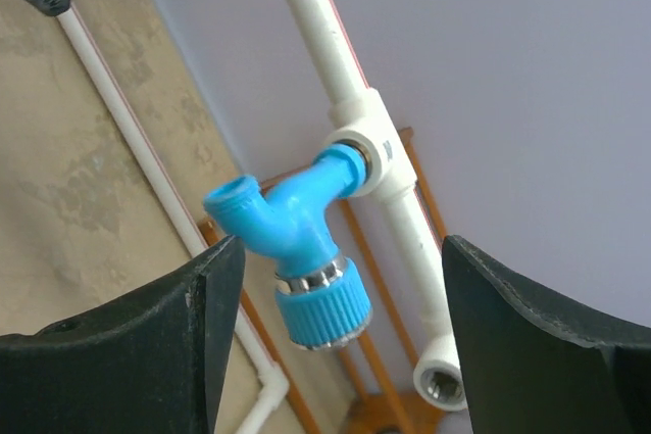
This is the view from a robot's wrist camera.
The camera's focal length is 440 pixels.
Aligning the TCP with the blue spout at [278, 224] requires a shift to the left.
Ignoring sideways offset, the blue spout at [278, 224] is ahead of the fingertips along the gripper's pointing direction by 1.1 cm.
